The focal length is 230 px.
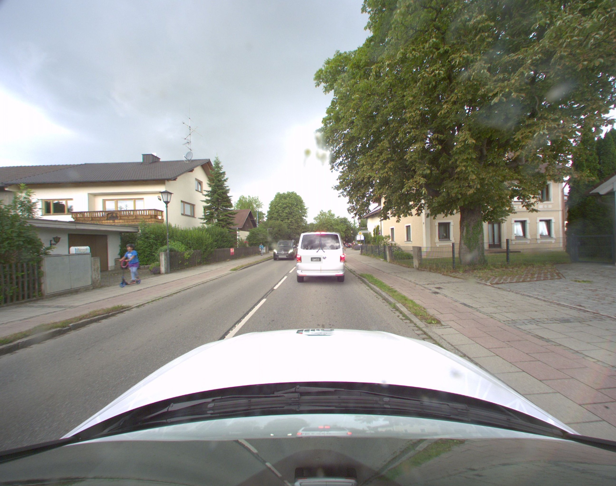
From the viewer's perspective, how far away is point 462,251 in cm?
997

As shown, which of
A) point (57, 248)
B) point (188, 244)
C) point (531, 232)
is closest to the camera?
point (57, 248)

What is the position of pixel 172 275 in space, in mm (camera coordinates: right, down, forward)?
(-6913, 1654, 11411)

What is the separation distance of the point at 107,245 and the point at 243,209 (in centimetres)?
3632

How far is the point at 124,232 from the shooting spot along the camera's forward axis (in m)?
15.5

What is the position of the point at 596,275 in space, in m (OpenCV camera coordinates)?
(8.19, 0.97, 6.63)

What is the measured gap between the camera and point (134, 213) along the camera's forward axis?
17.8m

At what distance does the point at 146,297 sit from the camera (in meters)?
7.10

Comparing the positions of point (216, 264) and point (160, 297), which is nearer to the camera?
point (160, 297)

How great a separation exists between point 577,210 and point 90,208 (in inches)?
1287

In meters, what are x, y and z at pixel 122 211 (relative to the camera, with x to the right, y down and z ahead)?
(-14.66, -2.32, 17.77)

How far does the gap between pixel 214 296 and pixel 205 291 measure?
1.03 meters

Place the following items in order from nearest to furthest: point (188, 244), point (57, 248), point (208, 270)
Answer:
point (57, 248) → point (208, 270) → point (188, 244)

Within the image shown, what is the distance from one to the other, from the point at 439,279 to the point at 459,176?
3.40m

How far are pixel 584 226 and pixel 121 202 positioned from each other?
103ft

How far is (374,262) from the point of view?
16.8 meters

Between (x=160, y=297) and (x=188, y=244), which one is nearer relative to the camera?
(x=160, y=297)

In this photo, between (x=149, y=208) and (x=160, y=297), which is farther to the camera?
(x=149, y=208)

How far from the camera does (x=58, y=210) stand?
21.7m

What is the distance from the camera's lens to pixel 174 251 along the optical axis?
12.8m

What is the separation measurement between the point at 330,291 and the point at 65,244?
14.7 m

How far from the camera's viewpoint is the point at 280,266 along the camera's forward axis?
1591 cm

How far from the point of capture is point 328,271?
8.39m
